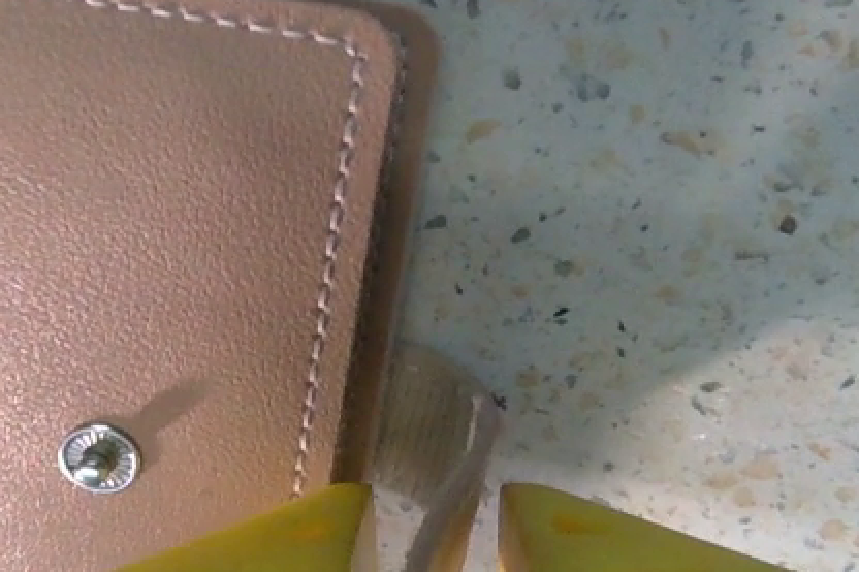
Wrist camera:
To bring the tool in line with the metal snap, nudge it left.
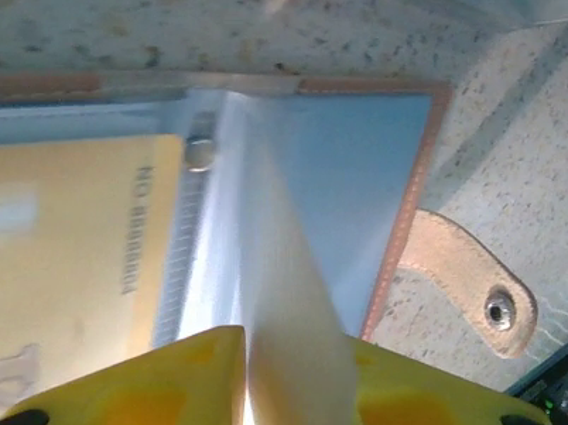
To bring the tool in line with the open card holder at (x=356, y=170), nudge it right.
